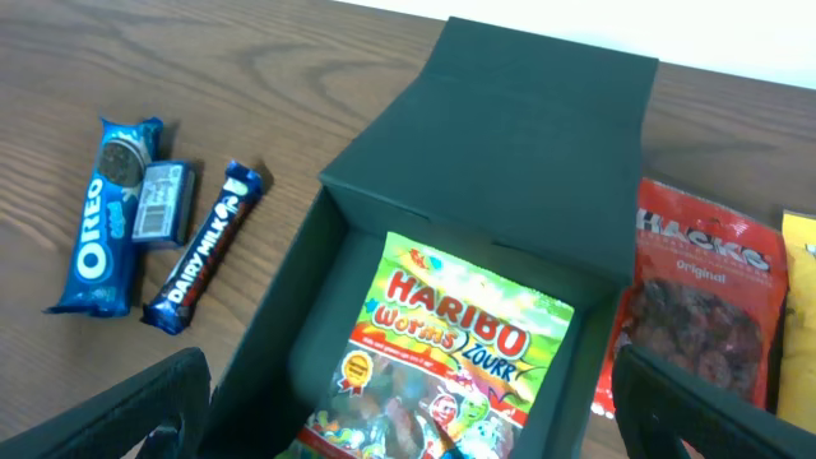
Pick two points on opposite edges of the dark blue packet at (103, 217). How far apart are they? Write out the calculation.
Real size ~ 16.6 cm
Edge pixels: (86, 313), (121, 125)
Size in the image = sqrt((121 - 86)**2 + (313 - 125)**2) = 191 px
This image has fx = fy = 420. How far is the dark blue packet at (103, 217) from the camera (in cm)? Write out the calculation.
Distance = focal length * real size / size in the image = 420 * 16.6 / 191 = 36.5 cm
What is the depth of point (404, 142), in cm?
31.4
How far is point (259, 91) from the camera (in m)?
0.417
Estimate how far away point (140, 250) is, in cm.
36.3
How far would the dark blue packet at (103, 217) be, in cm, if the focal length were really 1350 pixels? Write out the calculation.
Distance = focal length * real size / size in the image = 1350 * 16.6 / 191 = 117.3 cm
